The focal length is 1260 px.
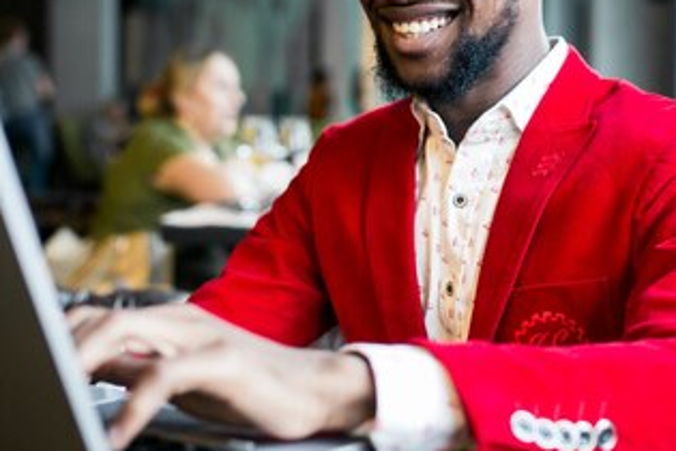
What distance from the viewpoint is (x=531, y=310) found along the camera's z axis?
1.24 m

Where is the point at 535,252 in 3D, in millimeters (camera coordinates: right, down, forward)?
(196, 26, 1252)

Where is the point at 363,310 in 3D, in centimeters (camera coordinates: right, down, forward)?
(3, 9, 137)

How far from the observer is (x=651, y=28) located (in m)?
6.14

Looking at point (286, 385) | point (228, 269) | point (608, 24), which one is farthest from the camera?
point (608, 24)

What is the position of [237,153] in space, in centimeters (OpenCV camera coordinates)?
(-44, -31, 552)

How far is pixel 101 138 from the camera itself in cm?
1081

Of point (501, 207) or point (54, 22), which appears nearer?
point (501, 207)

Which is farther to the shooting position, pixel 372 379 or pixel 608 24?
pixel 608 24

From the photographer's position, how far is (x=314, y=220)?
143 centimetres

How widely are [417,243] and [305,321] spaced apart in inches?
6.9

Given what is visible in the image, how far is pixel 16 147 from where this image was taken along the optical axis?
10.1m

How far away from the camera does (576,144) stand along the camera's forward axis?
128 centimetres

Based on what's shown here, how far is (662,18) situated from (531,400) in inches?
218

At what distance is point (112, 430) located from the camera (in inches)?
32.2

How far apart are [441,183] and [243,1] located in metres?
14.8

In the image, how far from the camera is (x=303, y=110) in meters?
15.7

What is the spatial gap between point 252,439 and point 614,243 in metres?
0.47

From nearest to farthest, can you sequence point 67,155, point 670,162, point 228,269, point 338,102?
point 670,162, point 228,269, point 67,155, point 338,102

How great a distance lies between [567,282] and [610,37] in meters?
5.15

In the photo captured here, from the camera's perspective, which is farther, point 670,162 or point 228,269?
point 228,269

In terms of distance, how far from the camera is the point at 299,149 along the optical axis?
6528 millimetres

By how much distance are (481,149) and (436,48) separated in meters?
0.13
